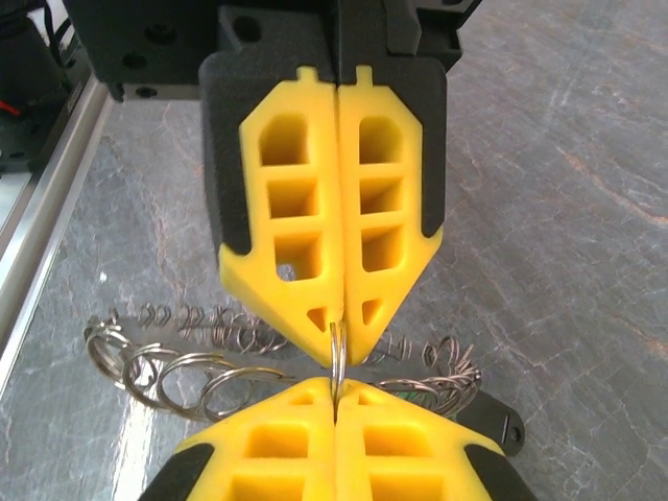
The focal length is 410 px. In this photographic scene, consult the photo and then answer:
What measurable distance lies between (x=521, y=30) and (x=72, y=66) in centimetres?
50.2

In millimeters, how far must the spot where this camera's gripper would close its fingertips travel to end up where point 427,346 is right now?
138

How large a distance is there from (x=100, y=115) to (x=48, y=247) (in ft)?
0.51

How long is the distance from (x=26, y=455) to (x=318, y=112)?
21.8 centimetres

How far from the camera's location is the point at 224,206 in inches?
3.14

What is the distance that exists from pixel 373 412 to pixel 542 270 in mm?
228

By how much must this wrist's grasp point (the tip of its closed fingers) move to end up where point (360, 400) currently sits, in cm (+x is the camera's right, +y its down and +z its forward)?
(0.4, -0.4, -1.2)

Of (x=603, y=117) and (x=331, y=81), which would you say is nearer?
(x=331, y=81)

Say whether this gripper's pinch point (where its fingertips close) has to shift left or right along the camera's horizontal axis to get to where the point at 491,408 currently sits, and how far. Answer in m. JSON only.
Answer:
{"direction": "right", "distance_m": 0.075}

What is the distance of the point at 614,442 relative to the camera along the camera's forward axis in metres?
0.20

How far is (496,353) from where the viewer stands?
0.23 metres

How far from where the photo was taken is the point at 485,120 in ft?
1.21

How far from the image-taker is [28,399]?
20.7 centimetres

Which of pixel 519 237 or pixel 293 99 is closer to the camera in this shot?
pixel 293 99

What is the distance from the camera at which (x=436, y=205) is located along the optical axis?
0.10 metres

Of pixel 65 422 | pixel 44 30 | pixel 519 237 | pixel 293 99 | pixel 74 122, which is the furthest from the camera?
pixel 44 30

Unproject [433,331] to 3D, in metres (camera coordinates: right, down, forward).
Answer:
(0.055, 0.048, 0.234)

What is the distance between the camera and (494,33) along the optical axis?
19.06 inches

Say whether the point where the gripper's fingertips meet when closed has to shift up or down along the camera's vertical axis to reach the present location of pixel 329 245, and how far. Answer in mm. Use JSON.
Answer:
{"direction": "up", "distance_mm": 35}

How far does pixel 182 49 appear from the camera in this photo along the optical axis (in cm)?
9.5

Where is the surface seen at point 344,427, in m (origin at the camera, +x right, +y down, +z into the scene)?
(0.001, 0.031, 0.069)

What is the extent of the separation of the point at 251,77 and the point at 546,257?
0.25 m

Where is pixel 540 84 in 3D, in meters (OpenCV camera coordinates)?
(0.206, -0.166, 0.413)

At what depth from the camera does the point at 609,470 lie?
0.623 ft

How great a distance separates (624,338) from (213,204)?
0.823ft

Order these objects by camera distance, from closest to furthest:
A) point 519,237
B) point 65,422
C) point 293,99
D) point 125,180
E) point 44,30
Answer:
point 293,99, point 65,422, point 519,237, point 125,180, point 44,30
